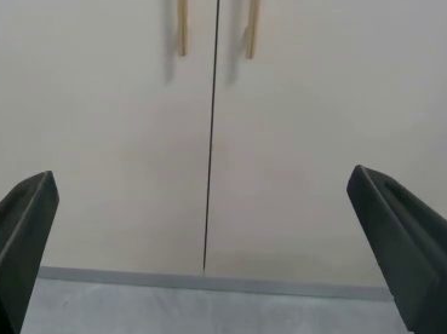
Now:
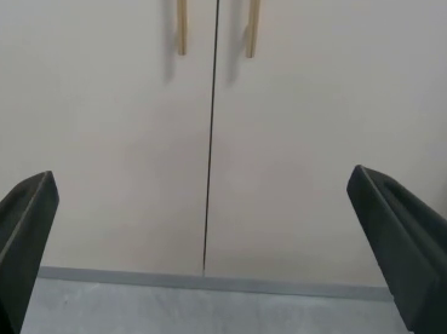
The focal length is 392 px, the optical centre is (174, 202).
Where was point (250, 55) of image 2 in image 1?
[250, 56]
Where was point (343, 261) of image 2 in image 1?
[343, 262]
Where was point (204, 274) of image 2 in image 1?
[204, 274]
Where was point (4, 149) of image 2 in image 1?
[5, 150]
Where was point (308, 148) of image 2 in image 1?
[308, 149]
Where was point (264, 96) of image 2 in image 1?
[264, 97]
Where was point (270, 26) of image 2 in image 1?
[270, 27]
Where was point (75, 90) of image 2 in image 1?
[76, 91]
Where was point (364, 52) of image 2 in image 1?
[363, 54]
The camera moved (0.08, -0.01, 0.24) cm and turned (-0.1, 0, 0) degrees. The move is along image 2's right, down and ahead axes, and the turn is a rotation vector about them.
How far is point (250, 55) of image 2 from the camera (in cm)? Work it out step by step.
Same point in image 1: (250, 56)
Lens distortion: small
Without the rotation = (250, 56) rotated by (0.1, 0, 0) degrees = (250, 55)
Disparity in x = 250 − 250 = 0 px, too small to triangulate
Depth ≈ 46.1 cm
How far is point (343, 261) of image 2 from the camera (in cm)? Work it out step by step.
Same point in image 1: (343, 262)
Lens distortion: small
Without the rotation = (343, 262) rotated by (0.1, 0, 0) degrees = (343, 261)
Disparity in x = 343 − 343 = 0 px, too small to triangulate
Depth ≈ 71.5 cm
